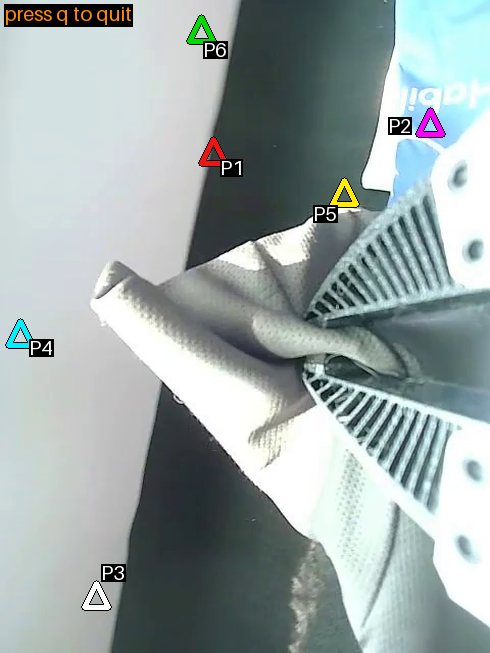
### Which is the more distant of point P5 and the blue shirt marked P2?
point P5

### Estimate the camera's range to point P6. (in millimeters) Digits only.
419

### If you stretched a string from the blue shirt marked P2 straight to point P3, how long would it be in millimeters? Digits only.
548

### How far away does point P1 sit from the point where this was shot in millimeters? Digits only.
454

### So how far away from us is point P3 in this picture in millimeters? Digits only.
506

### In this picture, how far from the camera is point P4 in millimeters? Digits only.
367

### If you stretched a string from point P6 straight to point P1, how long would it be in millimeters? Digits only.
103

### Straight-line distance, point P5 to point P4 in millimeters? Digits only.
284

